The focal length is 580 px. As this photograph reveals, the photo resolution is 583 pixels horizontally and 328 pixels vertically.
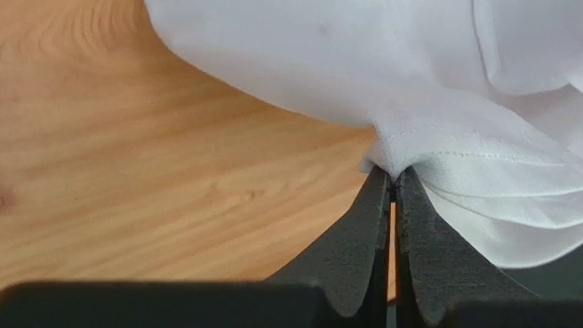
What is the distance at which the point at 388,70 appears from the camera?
26.5cm

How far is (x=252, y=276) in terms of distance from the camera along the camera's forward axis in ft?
0.92

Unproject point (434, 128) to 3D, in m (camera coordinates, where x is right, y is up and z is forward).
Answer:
(0.036, 0.009, 0.141)

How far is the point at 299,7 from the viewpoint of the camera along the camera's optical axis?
251mm

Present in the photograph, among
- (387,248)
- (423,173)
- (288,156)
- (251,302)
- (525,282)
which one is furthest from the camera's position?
(525,282)

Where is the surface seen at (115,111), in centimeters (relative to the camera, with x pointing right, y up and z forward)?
(-7.0, 2.2, 25.0)

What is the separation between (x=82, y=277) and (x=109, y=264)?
1.1 centimetres

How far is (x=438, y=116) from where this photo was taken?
14.3cm

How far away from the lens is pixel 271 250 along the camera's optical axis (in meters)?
0.28

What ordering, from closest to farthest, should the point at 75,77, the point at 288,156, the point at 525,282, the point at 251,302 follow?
the point at 251,302 → the point at 75,77 → the point at 288,156 → the point at 525,282

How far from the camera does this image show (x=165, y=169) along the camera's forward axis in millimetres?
260

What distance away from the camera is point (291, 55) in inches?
9.83

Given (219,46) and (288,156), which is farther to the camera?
(288,156)

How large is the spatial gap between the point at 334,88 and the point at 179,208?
0.10m

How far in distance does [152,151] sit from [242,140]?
0.123 ft

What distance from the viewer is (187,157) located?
0.26 m

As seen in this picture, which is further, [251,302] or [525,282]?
[525,282]

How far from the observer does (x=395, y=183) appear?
0.13 metres

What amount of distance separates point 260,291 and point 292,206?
24.5 centimetres

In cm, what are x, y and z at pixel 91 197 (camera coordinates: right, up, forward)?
(-7.9, -1.3, 25.5)

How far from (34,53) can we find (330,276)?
0.20 metres

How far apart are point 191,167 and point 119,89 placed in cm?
4.4

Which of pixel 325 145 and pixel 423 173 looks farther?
pixel 325 145
